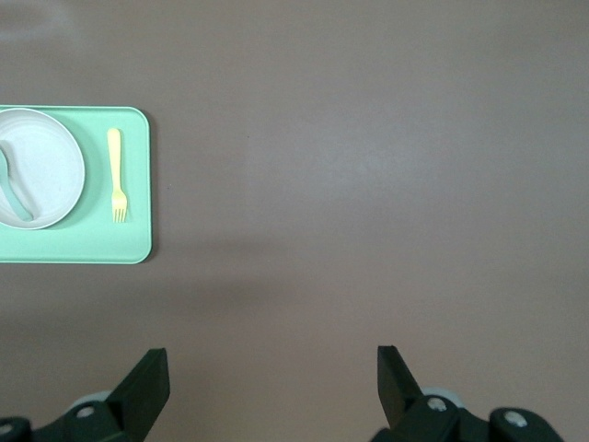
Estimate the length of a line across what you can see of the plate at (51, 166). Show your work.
Real size ≈ 19.4 cm
Edges: (42, 112), (42, 227)
Size in pixels = 227 - 112 = 115 px
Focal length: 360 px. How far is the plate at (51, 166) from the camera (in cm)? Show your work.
Distance from the camera = focal length · real size / size in pixels = 360 · 19.4 / 115 = 60.7 cm
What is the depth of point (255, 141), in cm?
60.4
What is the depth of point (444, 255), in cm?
62.1
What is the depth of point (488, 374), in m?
0.639
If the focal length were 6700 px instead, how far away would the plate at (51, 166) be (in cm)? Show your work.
Distance from the camera = focal length · real size / size in pixels = 6700 · 19.4 / 115 = 1130.3 cm
